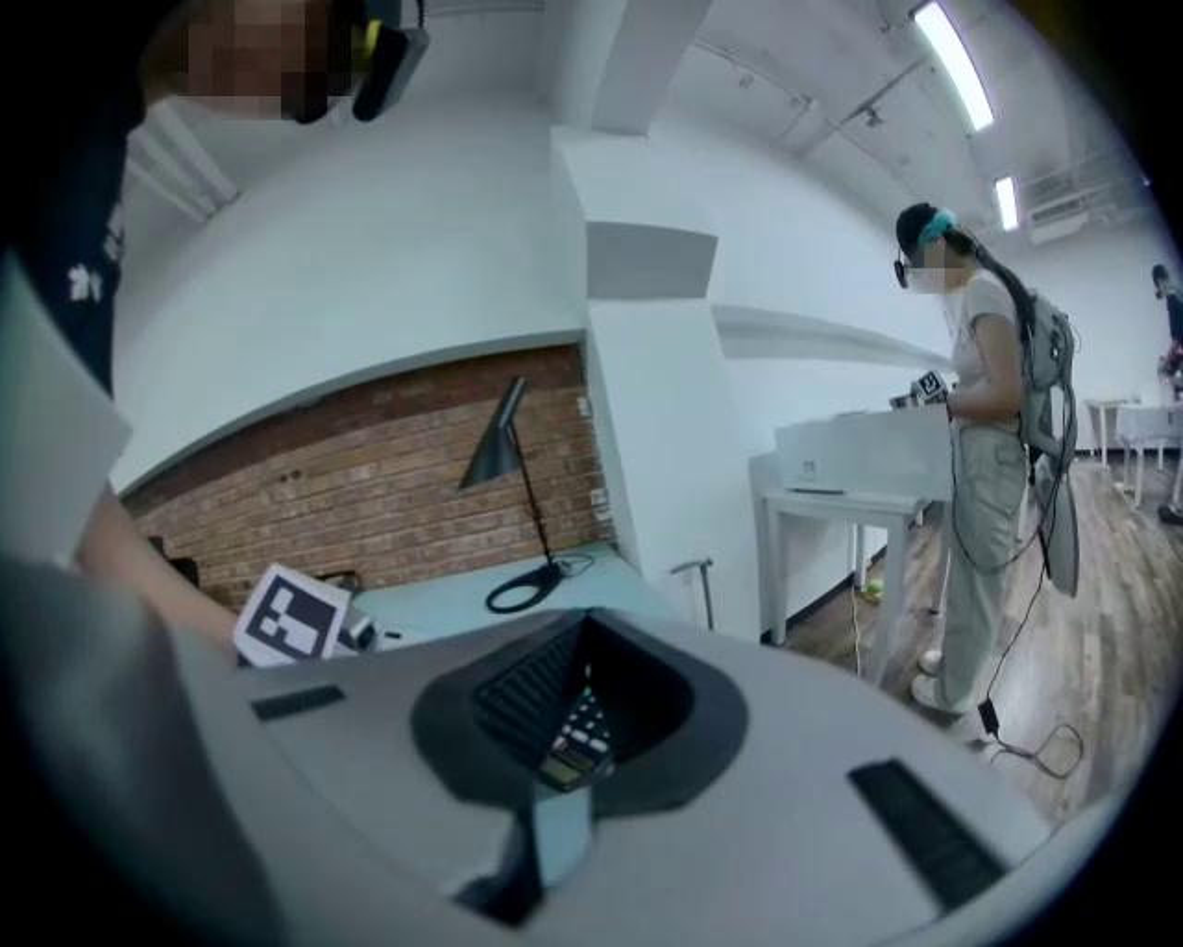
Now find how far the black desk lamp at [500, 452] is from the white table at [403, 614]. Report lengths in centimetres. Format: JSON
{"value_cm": 47.1}

